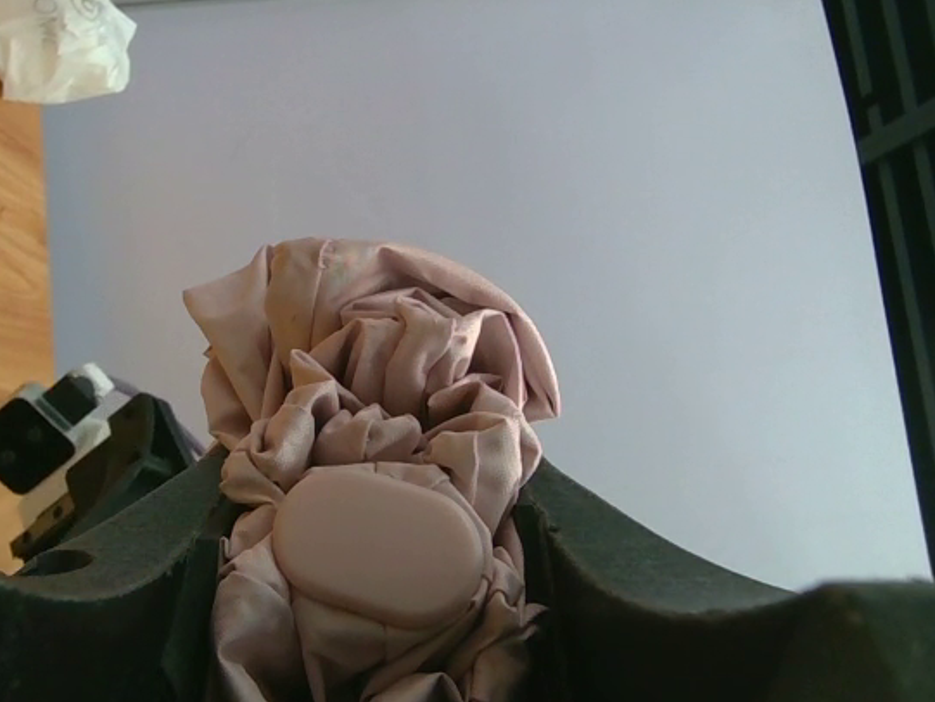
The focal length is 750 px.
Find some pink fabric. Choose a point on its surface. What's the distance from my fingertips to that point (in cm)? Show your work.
Where the fingertips would meet: at (377, 413), depth: about 14.9 cm
Pink fabric: at (379, 370), depth: about 11.1 cm
Forward = object depth - fingertip depth = 11.1 - 14.9 = -3.8 cm
Right of the fingertips: about 0.1 cm
Down from the fingertips: about -1.1 cm
Distance = sqrt(forward^2 + right^2 + down^2) = sqrt((-3.8)^2 + 0.1^2 + (-1.1)^2) = 4.0 cm
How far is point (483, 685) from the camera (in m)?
0.08
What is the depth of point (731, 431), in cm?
82.5
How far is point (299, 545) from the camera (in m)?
0.09
